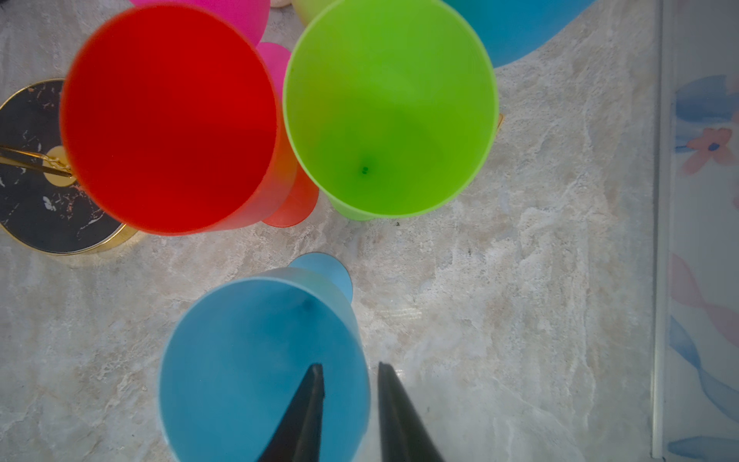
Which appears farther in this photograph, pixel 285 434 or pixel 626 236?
pixel 626 236

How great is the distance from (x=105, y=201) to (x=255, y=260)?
0.551 feet

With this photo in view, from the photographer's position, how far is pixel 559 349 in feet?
0.877

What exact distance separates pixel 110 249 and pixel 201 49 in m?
0.249

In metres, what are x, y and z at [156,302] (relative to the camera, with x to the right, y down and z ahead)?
(-0.196, 0.068, 0.263)

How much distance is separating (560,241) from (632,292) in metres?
0.090

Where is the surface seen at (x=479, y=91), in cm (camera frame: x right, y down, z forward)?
(5.3, -5.3, 10.5)

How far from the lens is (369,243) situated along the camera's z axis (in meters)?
0.265

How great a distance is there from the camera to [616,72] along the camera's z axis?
0.268m

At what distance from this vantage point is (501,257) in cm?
26.6

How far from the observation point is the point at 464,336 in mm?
266

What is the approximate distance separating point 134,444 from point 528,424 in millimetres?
404

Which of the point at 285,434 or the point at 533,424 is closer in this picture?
the point at 285,434

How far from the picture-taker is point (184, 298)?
10.35 inches

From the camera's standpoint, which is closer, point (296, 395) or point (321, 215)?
point (296, 395)

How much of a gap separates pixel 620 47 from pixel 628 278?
0.224m

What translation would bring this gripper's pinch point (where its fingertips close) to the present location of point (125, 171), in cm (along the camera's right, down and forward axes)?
(-9.7, -7.5, 1.9)

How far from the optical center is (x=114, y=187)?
0.106 m

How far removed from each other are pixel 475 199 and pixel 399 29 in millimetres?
196

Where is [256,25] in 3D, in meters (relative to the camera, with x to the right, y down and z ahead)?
(-0.056, -0.117, 0.157)

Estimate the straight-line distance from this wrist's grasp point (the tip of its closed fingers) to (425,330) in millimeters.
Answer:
194

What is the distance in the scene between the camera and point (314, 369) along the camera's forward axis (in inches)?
3.49

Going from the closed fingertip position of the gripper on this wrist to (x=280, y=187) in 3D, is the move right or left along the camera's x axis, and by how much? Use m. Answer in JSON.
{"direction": "left", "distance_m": 0.031}

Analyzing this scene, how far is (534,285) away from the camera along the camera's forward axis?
0.267m

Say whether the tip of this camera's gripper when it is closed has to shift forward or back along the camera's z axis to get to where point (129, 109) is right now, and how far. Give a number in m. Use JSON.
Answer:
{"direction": "forward", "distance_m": 0.021}
